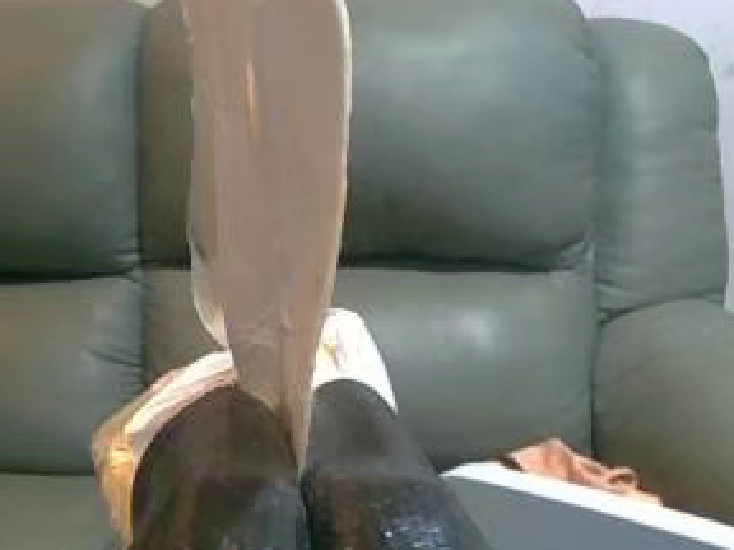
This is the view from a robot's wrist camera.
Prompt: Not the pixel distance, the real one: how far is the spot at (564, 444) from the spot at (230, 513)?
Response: Close to 111.5 centimeters.

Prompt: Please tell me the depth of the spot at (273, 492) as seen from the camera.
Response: Depth: 6.9 centimeters.

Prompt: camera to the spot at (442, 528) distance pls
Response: 6.7 centimeters or so.

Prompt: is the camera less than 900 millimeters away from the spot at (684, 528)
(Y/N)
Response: Y.

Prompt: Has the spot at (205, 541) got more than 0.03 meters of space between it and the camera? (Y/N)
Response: Y.

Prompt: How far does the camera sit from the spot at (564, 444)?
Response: Maybe 114.6 centimeters.

